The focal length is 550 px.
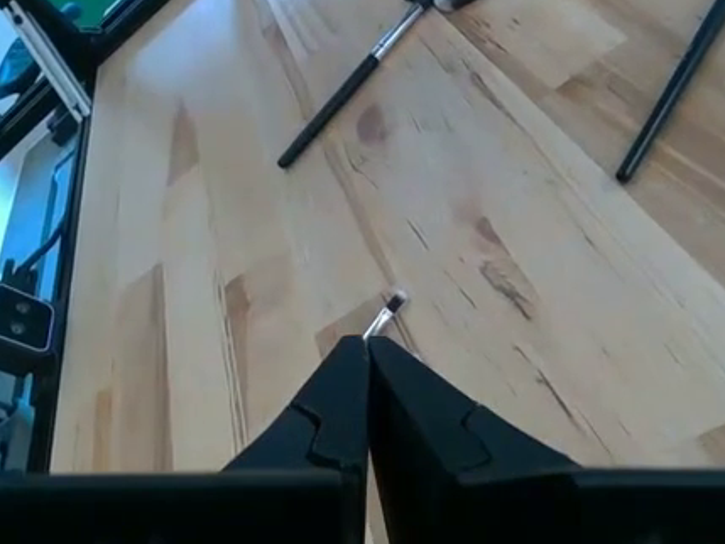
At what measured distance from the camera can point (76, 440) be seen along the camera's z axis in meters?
0.292

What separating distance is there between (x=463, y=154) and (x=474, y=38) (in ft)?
0.257

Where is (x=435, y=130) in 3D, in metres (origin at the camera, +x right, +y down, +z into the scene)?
(0.034, -0.068, 0.265)

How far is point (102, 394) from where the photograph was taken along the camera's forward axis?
11.85 inches

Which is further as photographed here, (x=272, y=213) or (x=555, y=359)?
(x=272, y=213)

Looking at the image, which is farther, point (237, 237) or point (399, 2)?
point (399, 2)

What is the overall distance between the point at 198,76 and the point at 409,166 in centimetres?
27.8

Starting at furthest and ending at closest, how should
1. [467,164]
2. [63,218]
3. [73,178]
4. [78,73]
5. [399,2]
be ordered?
[78,73]
[73,178]
[63,218]
[399,2]
[467,164]

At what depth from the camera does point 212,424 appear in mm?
245

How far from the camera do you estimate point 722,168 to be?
184mm

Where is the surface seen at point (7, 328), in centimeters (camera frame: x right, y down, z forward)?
(-22.0, 3.5, 32.2)

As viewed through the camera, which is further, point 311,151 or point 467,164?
point 311,151

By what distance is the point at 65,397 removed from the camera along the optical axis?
319 mm

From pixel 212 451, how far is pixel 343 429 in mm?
191

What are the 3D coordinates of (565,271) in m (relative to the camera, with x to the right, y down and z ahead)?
(0.069, 0.000, 0.195)

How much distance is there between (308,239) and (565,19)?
157 millimetres

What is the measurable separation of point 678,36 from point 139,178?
358 mm

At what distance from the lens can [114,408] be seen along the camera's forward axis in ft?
0.949

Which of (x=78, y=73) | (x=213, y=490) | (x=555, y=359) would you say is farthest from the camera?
(x=78, y=73)

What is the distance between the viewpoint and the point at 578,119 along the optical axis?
8.81 inches

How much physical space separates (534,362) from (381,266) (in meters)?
0.080

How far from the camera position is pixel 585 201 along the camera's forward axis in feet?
0.669

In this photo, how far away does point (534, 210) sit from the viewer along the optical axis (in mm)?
213
